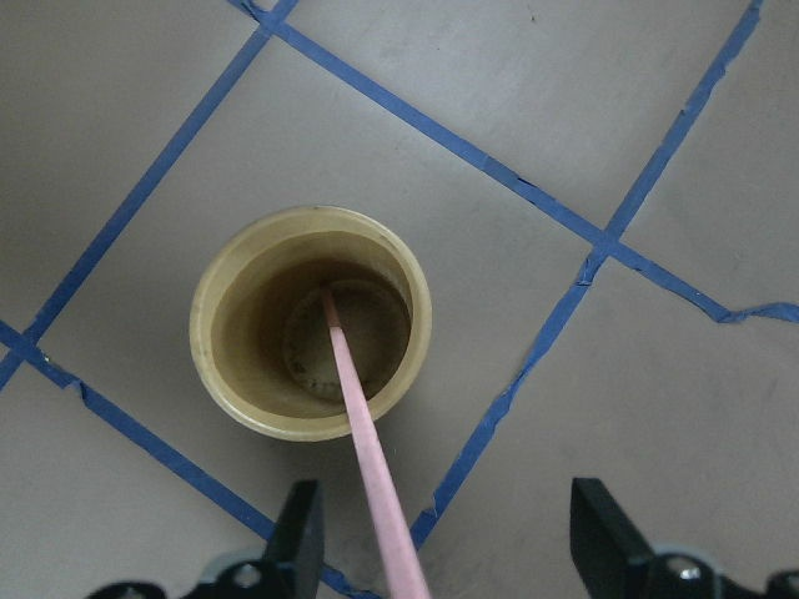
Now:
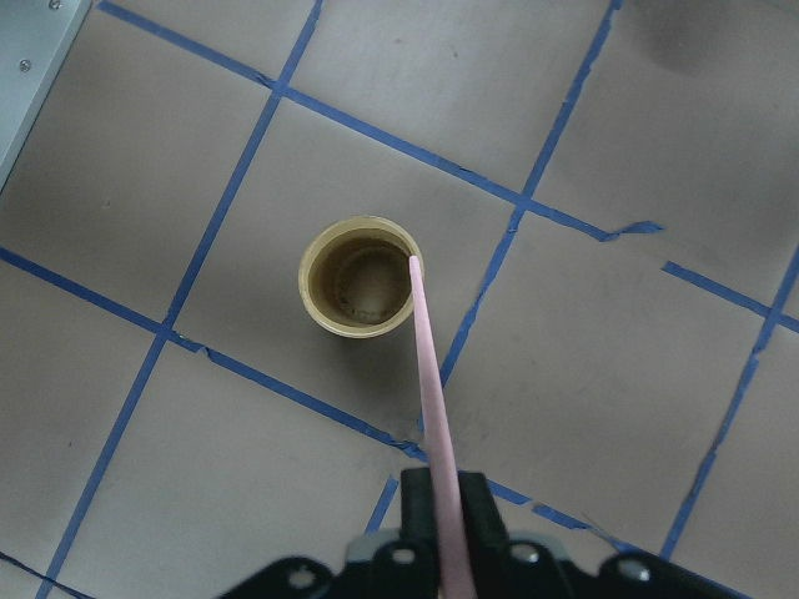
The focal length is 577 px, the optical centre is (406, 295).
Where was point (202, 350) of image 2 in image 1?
[75, 385]
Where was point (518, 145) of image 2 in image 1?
[609, 158]
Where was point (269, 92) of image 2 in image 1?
[255, 26]
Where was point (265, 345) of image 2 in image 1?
[172, 396]
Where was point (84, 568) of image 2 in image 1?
out of view
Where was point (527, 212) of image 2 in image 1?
[610, 259]
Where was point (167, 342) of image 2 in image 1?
[25, 364]
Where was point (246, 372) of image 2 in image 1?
[133, 435]
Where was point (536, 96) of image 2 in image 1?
[643, 94]
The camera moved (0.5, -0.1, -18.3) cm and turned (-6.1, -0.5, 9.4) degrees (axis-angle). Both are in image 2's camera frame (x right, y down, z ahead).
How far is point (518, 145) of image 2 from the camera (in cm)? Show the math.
Same point in image 1: (609, 158)
Lens distortion: small
With the camera's turn undone = (609, 158) rotated by (6.1, 0.5, -9.4) degrees = (591, 57)
Shift in y = 57 - 145 = -88 px
Pixels from centre = 57 - 295 = -238 px
Depth = (focal length · move down - pixels from centre · move ahead) / shift = (577 · (-0.1) - (-238) · (-18.3)) / (-88) = (-57.7 - 4355.4) / (-88) = -4413.1 / (-88) = 50.1 cm
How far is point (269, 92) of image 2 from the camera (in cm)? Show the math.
Same point in image 1: (255, 26)
Lens distortion: small
With the camera's turn undone = (255, 26) rotated by (6.1, 0.5, -9.4) degrees = (203, -22)
Shift in y = -22 - 92 = -114 px
Pixels from centre = -22 - 295 = -317 px
Depth = (focal length · move down - pixels from centre · move ahead) / shift = (577 · (-0.1) - (-317) · (-18.3)) / (-114) = (-57.7 - 5801.1) / (-114) = -5858.8 / (-114) = 51.4 cm
